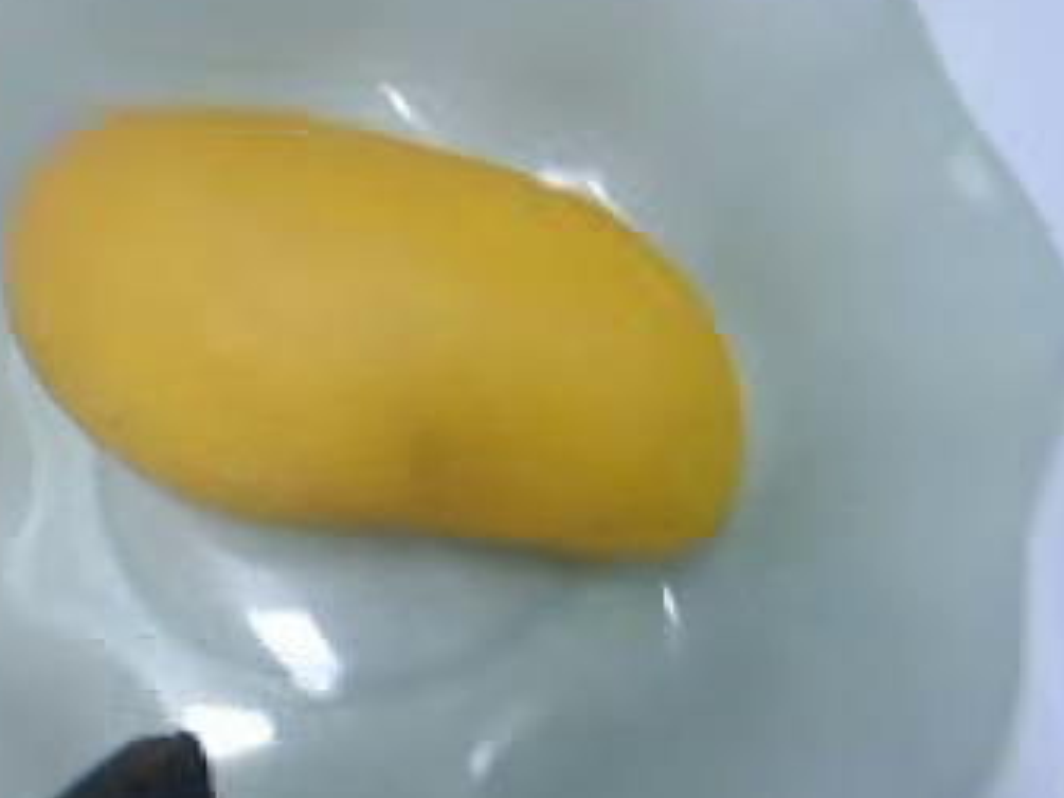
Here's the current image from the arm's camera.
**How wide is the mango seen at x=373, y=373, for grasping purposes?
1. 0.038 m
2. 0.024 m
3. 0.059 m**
3.

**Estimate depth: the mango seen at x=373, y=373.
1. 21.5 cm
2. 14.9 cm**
1.

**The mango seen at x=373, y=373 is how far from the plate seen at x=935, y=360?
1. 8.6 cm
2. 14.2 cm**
1.

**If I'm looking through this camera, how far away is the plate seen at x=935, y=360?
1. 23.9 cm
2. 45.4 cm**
1.

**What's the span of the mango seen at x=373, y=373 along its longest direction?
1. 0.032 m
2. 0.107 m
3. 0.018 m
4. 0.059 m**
2.

